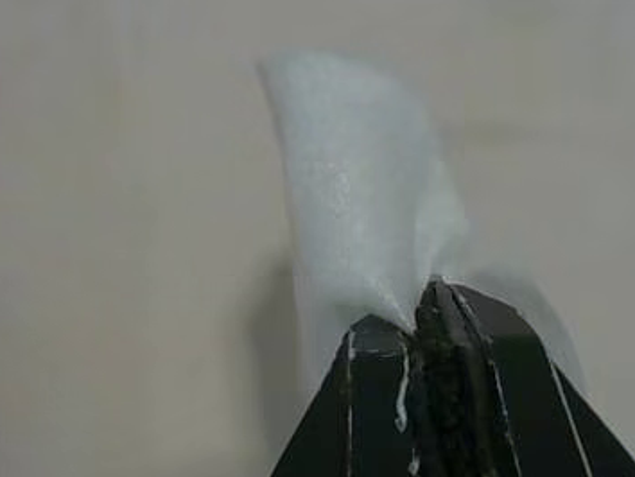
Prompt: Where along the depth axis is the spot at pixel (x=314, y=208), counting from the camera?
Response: roughly 11 centimeters

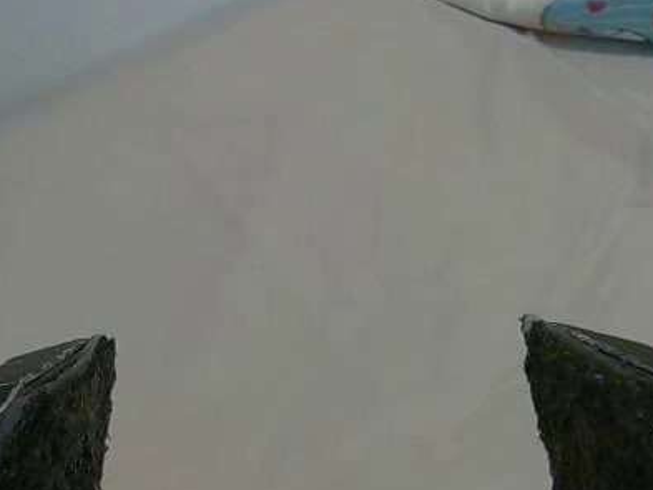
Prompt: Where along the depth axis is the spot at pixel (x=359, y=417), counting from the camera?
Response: roughly 42 centimeters

